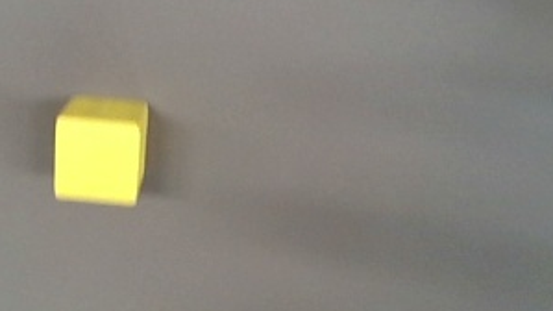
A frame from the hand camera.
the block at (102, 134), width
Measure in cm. ~5.2cm
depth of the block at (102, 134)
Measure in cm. ~41.4cm
